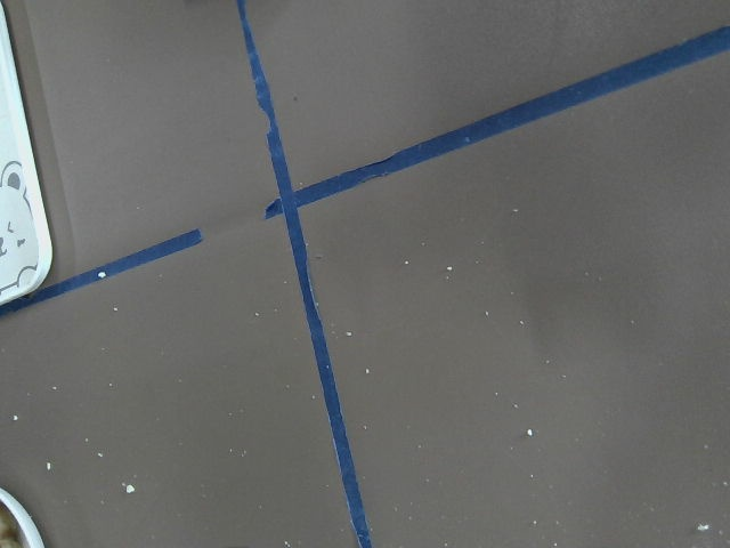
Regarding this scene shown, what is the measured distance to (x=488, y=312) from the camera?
0.270 m

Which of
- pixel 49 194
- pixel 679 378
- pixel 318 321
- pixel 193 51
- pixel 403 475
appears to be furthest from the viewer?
pixel 49 194

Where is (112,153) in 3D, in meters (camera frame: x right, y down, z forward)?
(-0.186, -0.087, 0.386)

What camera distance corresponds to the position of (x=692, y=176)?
22.9cm

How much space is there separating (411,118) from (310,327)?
0.134m

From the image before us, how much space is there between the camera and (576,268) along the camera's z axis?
251 mm

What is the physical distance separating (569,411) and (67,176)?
391 millimetres

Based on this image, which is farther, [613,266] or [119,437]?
[119,437]

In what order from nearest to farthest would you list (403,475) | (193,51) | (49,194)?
(403,475)
(193,51)
(49,194)

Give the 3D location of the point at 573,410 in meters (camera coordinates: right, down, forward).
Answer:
(0.099, 0.066, 0.254)

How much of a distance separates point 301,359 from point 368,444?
64 millimetres

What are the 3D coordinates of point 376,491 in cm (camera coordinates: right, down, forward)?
(0.6, 12.5, 30.1)

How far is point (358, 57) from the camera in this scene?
0.296 metres

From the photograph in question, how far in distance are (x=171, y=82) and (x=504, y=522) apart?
33.9 centimetres

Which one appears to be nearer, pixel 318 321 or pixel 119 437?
pixel 318 321

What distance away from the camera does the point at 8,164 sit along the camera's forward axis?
1.436ft

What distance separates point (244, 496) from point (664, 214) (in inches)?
11.56

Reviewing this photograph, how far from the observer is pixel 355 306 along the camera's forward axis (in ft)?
0.995

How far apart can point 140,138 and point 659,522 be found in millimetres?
384

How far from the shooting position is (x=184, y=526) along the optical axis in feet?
1.209

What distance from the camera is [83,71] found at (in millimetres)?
397

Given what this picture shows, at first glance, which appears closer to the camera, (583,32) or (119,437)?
(583,32)

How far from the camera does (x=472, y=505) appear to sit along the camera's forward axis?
277mm
